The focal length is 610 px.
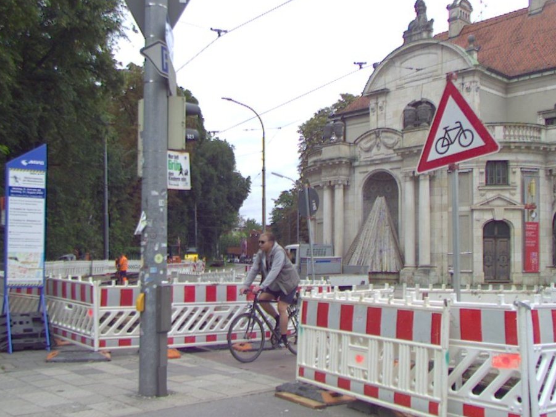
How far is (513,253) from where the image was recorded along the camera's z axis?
3278 centimetres

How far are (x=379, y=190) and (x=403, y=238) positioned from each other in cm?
366

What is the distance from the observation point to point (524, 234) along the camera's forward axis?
32.6 meters

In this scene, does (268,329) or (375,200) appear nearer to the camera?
(268,329)

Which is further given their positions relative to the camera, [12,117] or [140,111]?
[12,117]

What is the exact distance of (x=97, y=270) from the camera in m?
42.2

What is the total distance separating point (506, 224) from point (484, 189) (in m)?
7.73

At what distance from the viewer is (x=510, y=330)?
4793 millimetres

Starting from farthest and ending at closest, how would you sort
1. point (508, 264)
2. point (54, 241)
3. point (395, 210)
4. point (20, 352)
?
point (54, 241), point (395, 210), point (508, 264), point (20, 352)

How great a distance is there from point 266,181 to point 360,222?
625 cm

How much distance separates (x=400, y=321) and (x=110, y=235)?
49403mm

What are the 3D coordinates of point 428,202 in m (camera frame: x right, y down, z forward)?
(7.87, -0.28, 33.23)

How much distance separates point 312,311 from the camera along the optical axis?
666cm

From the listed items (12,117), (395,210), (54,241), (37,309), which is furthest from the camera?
(54,241)

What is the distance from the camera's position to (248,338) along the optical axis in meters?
9.09

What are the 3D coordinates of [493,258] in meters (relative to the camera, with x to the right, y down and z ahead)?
(11.07, 2.52, 32.75)

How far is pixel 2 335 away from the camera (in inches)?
344

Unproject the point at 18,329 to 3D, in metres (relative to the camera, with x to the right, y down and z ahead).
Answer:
(-3.93, 1.76, 8.88)

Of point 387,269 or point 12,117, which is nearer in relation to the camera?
point 12,117

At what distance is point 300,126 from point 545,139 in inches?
1814

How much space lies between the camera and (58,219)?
40.4m

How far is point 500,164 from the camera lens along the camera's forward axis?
118 feet

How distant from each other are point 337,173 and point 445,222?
23.4 ft
